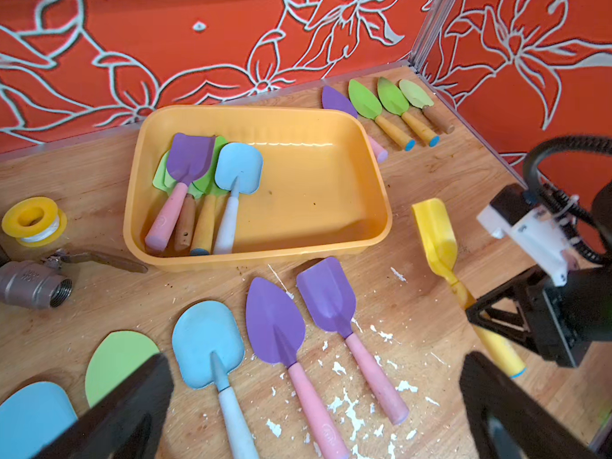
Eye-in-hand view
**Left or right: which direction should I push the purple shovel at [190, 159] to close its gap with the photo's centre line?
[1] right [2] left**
1

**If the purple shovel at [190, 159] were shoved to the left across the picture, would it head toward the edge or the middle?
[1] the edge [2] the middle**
1

